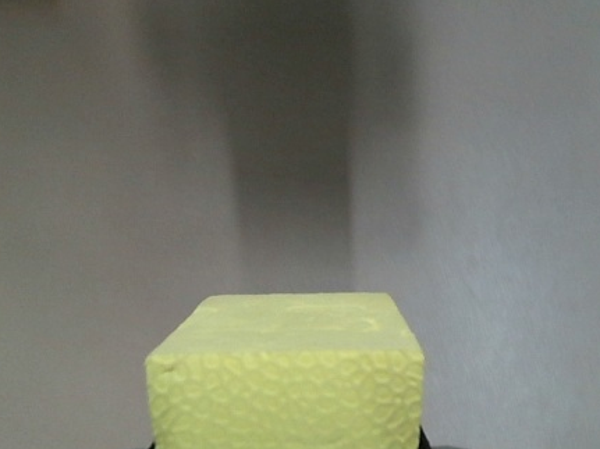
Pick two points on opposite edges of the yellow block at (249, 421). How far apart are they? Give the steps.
True size ≈ 5.5 cm
Endpoints: (153, 421), (419, 421)
Size in pixels = 419 - 153 = 266 px
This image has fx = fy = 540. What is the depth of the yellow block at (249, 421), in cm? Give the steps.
Distance = focal length * true size / size in pixels = 540 * 5.5 / 266 = 11.2 cm
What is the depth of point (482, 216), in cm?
28.3
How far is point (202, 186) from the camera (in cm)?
30.0
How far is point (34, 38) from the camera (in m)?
0.30
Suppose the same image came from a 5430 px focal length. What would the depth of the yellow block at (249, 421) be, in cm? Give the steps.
Distance = focal length * true size / size in pixels = 5430 * 5.5 / 266 = 112.3 cm
